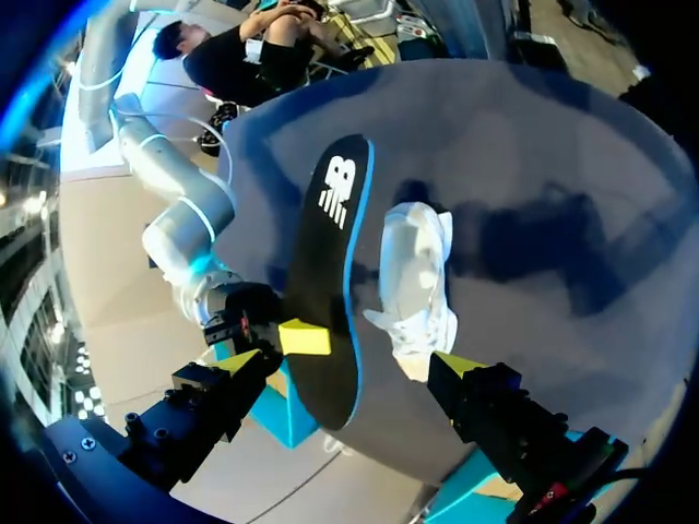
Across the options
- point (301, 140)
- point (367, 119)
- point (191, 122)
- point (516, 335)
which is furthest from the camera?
point (191, 122)

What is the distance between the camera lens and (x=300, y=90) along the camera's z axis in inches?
18.60

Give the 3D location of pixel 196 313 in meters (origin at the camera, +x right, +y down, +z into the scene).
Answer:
(-0.208, 0.064, 0.264)

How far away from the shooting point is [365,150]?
0.502 feet

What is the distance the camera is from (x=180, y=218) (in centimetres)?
27.2

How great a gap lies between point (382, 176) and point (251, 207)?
1.397ft

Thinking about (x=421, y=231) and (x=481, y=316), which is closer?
(x=421, y=231)

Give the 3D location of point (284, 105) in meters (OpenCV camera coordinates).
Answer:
(-0.176, -0.452, 0.512)

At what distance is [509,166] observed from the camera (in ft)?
0.87

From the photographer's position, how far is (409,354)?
0.31 metres

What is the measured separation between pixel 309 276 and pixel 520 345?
351mm

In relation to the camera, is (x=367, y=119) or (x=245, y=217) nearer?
(x=367, y=119)

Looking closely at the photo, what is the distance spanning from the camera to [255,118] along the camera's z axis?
0.59 m

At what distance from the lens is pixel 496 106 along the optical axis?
0.819 feet

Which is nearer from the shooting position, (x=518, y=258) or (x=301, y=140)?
(x=518, y=258)

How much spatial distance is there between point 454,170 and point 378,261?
211mm

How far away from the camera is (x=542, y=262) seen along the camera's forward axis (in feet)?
0.84

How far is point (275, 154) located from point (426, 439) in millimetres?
803

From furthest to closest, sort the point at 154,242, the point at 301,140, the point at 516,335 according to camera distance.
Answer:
the point at 301,140 > the point at 516,335 > the point at 154,242

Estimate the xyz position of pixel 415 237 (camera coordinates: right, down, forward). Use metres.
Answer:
(0.088, -0.039, 0.289)

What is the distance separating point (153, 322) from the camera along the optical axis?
1711 millimetres

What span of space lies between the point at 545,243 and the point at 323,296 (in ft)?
1.08

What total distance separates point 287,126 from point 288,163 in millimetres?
114
